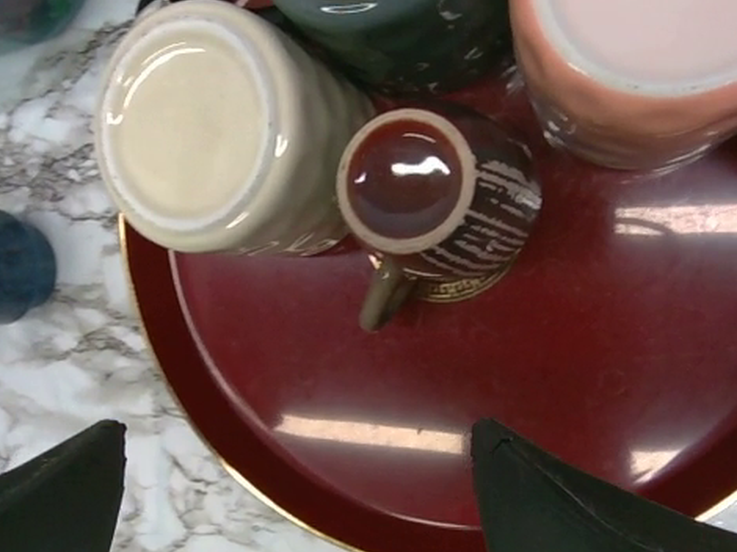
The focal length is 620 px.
Input: How should the gripper move sideways to line up with the red plate at (646, 339): to the left or to the right?
Output: right
Input: which way does the red plate at (646, 339) move in the image to get to the small brown mug at (436, 185), up or down?
Output: up
Input: Horizontally, is the gripper to the left or right of the cream mug at (225, 127) in the frame?
Output: right
Input: I need the cream mug at (225, 127) at the small brown mug at (436, 185). Do I move it left or right in the picture?
Output: right
Input: If someone slid the red plate at (646, 339) over to the cream mug at (225, 127), would it travel up or down in the frame?
Output: up
